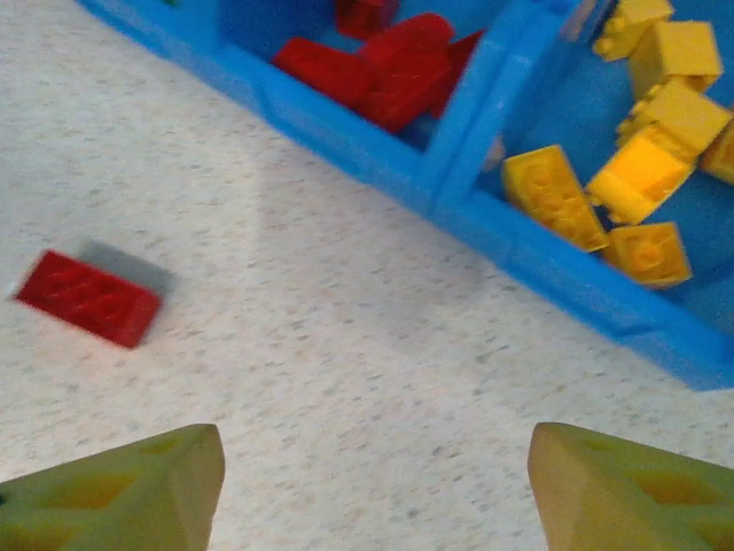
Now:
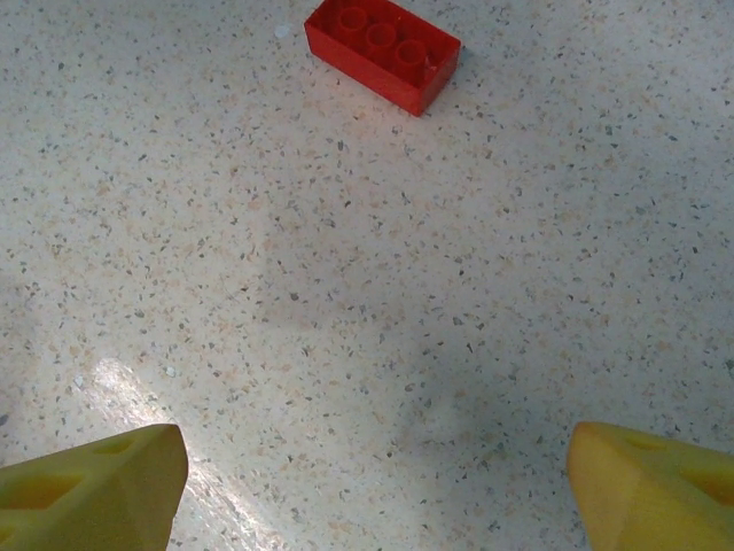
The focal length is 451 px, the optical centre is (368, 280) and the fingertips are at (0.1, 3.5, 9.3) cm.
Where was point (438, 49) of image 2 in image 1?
[134, 296]
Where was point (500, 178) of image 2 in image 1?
[213, 388]
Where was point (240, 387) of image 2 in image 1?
out of view
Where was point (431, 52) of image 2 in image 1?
[132, 297]
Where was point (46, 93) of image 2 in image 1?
out of view
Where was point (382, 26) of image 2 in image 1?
[84, 288]
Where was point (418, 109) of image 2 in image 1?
[134, 343]
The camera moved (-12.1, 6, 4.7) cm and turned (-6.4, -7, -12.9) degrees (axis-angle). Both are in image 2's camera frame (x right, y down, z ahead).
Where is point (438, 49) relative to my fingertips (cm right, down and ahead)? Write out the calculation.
Same point in image 1: (134, 296)
Lens distortion: small
Corrected for the turn = (134, 296) rotated by (6.4, 7, 12.9) degrees = (206, 202)
Parallax in x = 206 - 438 = -232 px
Pixels from centre = 206 - 368 = -162 px
Depth = (focal length * move right - pixels from centre * move ahead) / parallax = (451 * (-12.1) - (-162) * 4.7) / (-232) = (-5457.1 - (-761.4)) / (-232) = -4695.7 / (-232) = 20.2 cm
Right of the camera = (x - centre x) * depth / focal length = (438 - 368) * 20.2 / 451 = 3.1 cm
Down from the camera = (y - centre y) * depth / focal length = (49 - 280) * 20.2 / 451 = -10.3 cm
Offset = (right, down, depth) - fingertips = (3.1, -10.3, 20.2) - (0.1, 3.5, 9.3) = (3.0, -13.8, 10.9) cm
Would the fingertips close on that exact spot? no
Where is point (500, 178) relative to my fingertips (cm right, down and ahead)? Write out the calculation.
Same point in image 1: (213, 388)
Lens distortion: small
Corrected for the turn = (213, 388) rotated by (6.4, 7, 12.9) degrees = (261, 304)
Parallax in x = 261 - 500 = -239 px
Pixels from centre = 261 - 368 = -107 px
Depth = (focal length * move right - pixels from centre * move ahead) / parallax = (451 * (-12.1) - (-107) * 4.7) / (-239) = (-5457.1 - (-502.9)) / (-239) = -4954.2 / (-239) = 20.7 cm
Right of the camera = (x - centre x) * depth / focal length = (500 - 368) * 20.7 / 451 = 6.1 cm
Down from the camera = (y - centre y) * depth / focal length = (178 - 280) * 20.7 / 451 = -4.7 cm
Offset = (right, down, depth) - fingertips = (6.1, -4.7, 20.7) - (0.1, 3.5, 9.3) = (6.0, -8.2, 11.4) cm
Would the fingertips close on that exact spot? no
